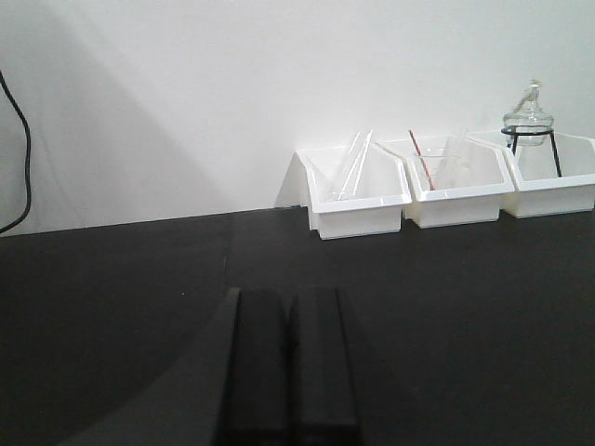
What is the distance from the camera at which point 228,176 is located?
34.98 inches

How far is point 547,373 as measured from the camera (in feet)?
1.26

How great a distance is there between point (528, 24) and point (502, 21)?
0.05m

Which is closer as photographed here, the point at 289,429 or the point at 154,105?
the point at 289,429

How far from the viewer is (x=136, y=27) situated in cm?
80.2

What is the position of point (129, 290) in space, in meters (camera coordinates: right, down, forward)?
(-0.205, 0.115, 0.603)

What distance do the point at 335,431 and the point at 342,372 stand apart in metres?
0.01

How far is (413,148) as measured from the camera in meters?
0.89

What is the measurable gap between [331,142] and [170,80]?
0.32 meters

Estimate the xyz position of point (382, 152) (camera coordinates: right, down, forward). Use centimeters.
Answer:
(16.6, -8.7, 79.6)

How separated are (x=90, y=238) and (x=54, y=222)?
0.365 feet

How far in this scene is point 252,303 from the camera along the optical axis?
0.11 meters

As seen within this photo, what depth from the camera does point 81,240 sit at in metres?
0.81

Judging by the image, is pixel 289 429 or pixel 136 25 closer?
pixel 289 429

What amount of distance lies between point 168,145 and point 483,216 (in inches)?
22.20

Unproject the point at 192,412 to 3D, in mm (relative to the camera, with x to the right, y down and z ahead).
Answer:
(-14, 32, 70)

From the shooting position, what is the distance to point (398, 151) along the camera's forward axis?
81.4 centimetres

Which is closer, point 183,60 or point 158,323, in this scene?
point 158,323

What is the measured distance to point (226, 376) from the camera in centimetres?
8.0

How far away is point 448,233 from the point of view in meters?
0.70

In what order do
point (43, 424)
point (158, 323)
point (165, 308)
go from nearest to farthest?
point (43, 424)
point (158, 323)
point (165, 308)

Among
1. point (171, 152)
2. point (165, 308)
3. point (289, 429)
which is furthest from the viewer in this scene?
point (171, 152)
